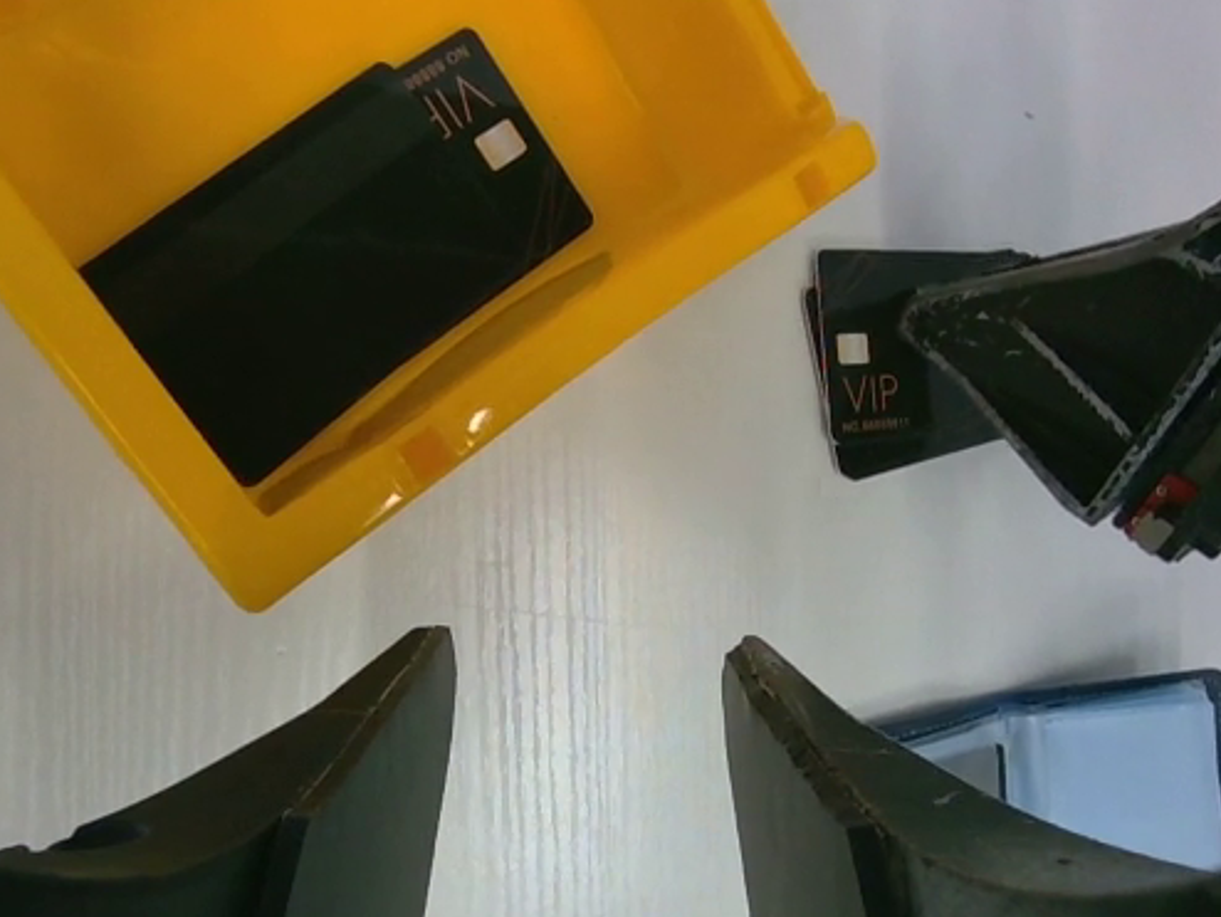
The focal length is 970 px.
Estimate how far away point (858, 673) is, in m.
0.280
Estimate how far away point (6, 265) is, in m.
0.123
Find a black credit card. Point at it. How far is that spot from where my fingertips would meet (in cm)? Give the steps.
Where the fingertips would meet: at (582, 662), depth ≈ 14.9 cm
Black credit card: at (329, 253), depth ≈ 21.0 cm
Ahead = object depth − fingertip depth = 21.0 − 14.9 = 6.1 cm
Right of the fingertips ≈ -5.5 cm
Down from the fingertips ≈ -8.1 cm
Straight-line distance = √(ahead² + right² + down²) = √(6.1² + (-5.5)² + (-8.1)²) = 11.5 cm
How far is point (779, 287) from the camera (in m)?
0.266
